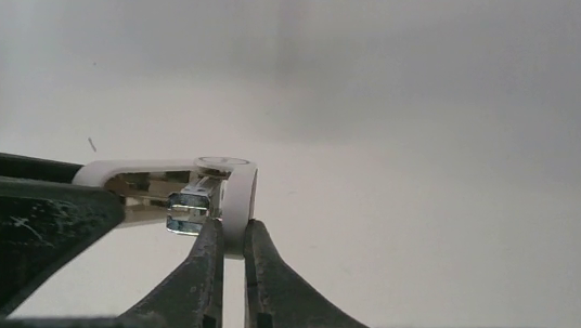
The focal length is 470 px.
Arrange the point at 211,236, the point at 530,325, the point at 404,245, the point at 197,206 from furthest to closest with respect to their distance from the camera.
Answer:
the point at 404,245 > the point at 530,325 > the point at 197,206 > the point at 211,236

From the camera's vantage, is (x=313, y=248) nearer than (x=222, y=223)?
No

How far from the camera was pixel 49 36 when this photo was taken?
35.1 centimetres

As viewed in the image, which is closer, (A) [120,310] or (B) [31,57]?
(A) [120,310]

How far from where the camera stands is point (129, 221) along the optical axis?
149 mm

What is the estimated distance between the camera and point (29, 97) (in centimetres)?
35.2

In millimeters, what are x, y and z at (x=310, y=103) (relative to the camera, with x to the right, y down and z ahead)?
(10, -33, 255)

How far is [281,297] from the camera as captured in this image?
0.085 m

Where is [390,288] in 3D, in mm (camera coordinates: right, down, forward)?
(47, 60, 227)

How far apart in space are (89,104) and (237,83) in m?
0.124

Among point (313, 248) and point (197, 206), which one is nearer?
point (197, 206)

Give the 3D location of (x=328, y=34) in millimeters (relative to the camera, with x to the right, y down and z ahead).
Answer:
(20, -70, 256)

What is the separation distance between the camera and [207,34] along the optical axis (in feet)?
0.948

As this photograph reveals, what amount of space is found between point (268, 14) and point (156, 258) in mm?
163

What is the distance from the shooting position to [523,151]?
0.698 ft

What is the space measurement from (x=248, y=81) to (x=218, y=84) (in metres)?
0.021

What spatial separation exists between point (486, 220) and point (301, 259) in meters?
0.090

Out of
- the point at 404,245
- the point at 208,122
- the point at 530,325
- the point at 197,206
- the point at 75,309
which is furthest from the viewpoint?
the point at 75,309

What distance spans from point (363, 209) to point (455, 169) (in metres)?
0.047

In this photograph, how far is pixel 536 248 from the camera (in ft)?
0.676

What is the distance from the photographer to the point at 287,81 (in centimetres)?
26.3

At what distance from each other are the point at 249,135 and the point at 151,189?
0.118m

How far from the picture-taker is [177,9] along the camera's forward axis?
0.301 meters
